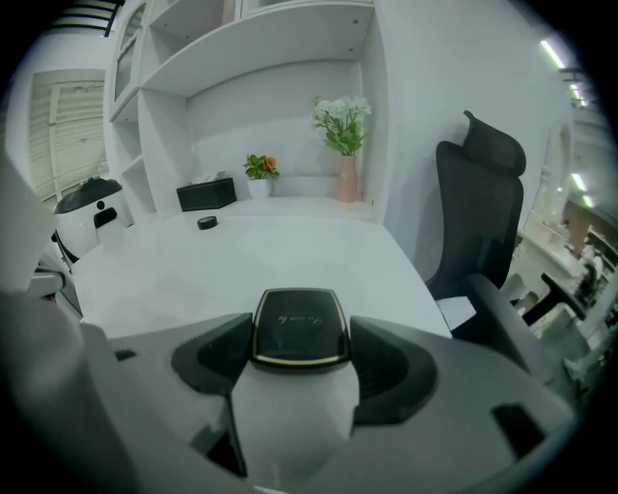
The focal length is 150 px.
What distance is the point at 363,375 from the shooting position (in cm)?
6.4

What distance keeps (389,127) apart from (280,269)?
32.1 cm

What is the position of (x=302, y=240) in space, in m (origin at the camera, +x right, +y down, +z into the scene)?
(0.003, -0.012, 0.247)

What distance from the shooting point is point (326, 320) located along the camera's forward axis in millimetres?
97

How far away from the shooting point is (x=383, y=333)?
0.057 metres

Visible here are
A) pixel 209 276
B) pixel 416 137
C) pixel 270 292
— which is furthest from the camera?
pixel 416 137

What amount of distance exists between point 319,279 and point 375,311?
0.069m

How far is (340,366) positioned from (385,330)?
0.151ft

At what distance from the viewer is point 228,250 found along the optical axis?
228 mm

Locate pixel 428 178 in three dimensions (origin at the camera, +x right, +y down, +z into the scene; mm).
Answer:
(480, -260, 416)

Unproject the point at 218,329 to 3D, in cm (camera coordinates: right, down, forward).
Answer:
(-4.0, 4.0, 6.1)

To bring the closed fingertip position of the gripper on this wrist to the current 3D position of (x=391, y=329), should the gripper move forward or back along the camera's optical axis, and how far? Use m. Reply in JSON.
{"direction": "back", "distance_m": 0.048}

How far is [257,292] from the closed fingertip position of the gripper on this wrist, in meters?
0.059

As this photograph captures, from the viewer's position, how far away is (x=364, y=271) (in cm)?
17.3

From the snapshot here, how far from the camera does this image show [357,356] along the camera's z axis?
7.2 cm

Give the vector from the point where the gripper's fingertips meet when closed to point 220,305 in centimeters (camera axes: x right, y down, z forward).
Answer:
(-7.6, 0.7, 2.7)

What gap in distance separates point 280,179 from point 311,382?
0.555 m

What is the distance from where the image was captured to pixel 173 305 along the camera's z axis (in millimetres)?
128

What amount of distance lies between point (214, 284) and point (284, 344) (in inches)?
4.73

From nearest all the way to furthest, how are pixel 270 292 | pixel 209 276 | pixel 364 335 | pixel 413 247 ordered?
1. pixel 364 335
2. pixel 270 292
3. pixel 209 276
4. pixel 413 247

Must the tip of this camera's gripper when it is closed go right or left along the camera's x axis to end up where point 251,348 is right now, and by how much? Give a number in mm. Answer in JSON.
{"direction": "left", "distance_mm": 24}

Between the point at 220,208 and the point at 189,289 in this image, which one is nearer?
the point at 189,289

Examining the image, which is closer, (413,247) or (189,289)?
(189,289)

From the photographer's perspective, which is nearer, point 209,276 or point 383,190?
point 209,276

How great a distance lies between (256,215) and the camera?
14.38 inches

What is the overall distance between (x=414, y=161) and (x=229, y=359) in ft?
2.202

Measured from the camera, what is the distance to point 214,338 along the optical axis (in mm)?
53
